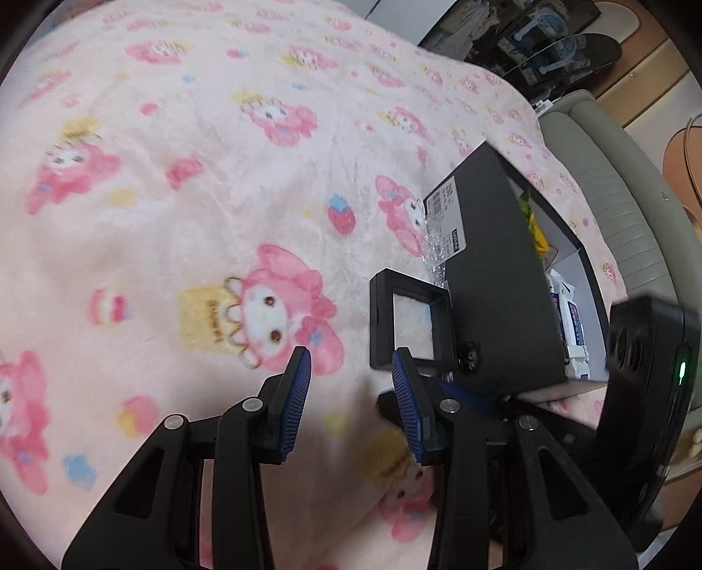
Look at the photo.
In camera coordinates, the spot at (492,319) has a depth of 174 mm.
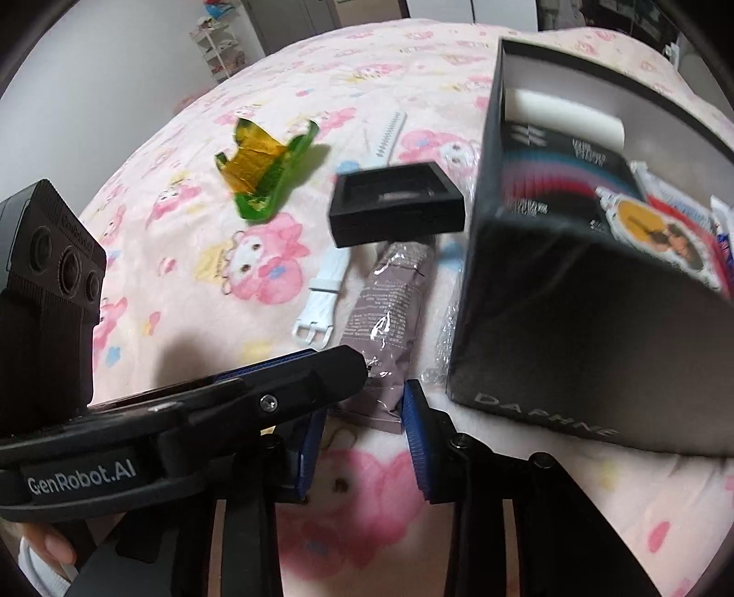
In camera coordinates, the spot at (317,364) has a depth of 91 mm.
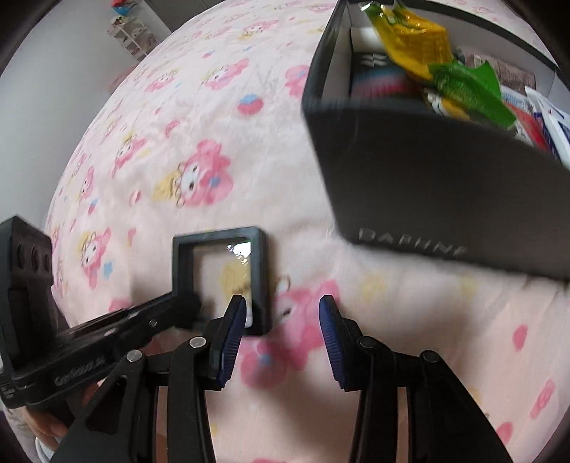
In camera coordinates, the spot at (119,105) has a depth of 401 mm.
